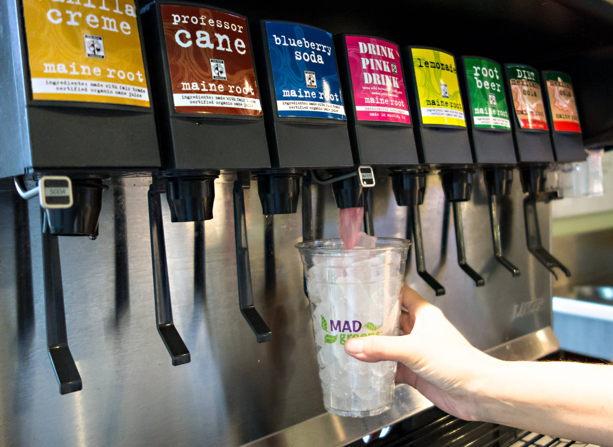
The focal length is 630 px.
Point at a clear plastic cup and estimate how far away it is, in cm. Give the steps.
Pixel: (354, 314)
Edges: (353, 248), (355, 416)
Apparent span = sqrt((355 - 353)**2 + (416 - 248)**2) = 168 px
Actual span ~ 14.0 cm
Depth = focal length * actual span / apparent span = 630 * 14.0 / 168 = 52.5 cm
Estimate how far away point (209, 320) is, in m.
0.58
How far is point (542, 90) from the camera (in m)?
0.71
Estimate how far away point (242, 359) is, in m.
0.60
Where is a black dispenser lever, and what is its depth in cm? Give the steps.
Pixel: (60, 222)
Edges: (60, 393), (64, 176)
Apparent span = sqrt((64 - 60)**2 + (393 - 176)**2) = 217 px
Actual span ~ 14.7 cm
Depth = focal length * actual span / apparent span = 630 * 14.7 / 217 = 42.7 cm
